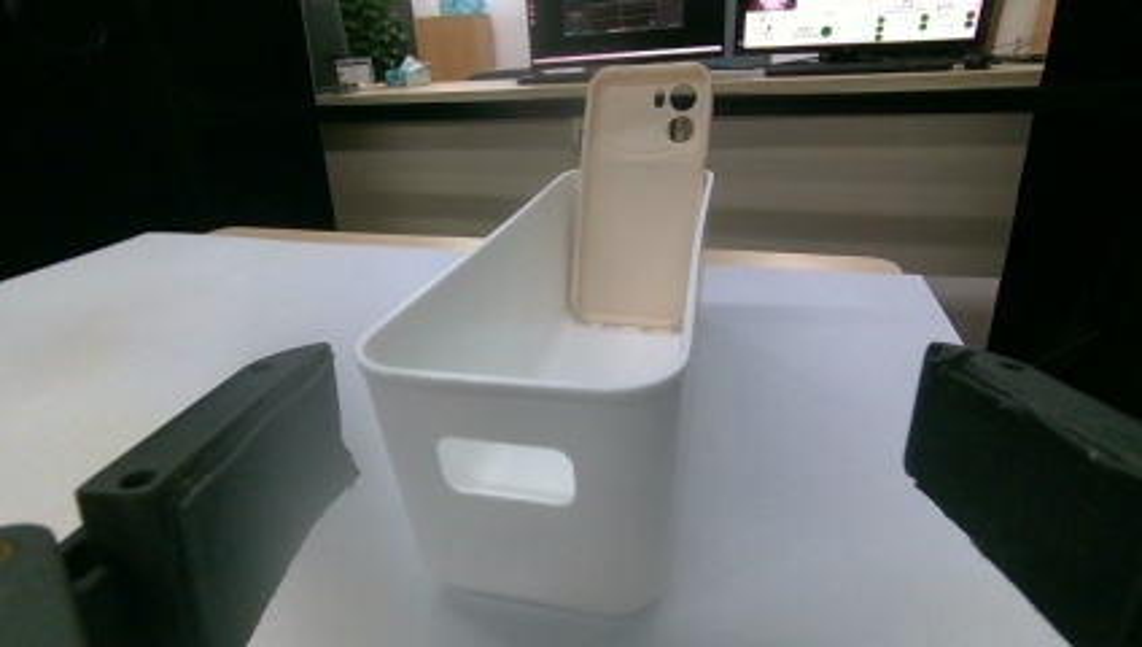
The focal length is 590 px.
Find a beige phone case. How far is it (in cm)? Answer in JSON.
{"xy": [647, 101], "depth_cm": 38.4}
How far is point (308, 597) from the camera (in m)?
0.211
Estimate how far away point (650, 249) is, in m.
0.384
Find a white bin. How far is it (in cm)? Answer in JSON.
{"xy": [529, 397], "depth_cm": 15.1}
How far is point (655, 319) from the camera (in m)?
0.380
